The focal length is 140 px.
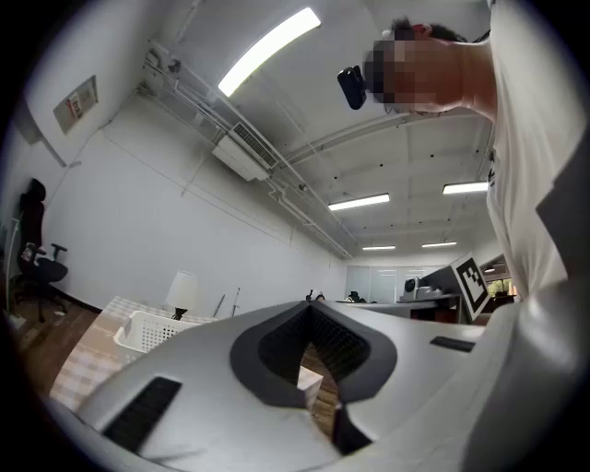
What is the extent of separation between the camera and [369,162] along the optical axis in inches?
87.51

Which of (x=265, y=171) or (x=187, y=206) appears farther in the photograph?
(x=265, y=171)

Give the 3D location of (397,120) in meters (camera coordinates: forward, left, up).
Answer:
(1.432, -1.351, 1.633)

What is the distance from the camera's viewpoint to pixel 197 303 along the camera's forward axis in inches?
66.58

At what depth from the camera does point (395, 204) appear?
2.965m

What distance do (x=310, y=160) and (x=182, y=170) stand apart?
218.0cm

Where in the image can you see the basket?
[157,329]

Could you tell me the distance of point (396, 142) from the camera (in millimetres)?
1736

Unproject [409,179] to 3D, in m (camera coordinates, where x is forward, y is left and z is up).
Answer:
(2.269, -2.105, 1.082)

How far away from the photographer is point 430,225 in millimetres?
3258

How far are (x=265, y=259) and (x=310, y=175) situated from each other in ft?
6.553

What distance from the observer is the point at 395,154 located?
1928 mm

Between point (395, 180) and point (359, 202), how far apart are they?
94.1 cm

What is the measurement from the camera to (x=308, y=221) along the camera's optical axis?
11.163 ft

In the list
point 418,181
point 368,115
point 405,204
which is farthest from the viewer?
point 405,204

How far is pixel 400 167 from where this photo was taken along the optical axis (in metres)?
2.113

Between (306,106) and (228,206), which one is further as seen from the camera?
(228,206)

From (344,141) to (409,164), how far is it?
1294mm
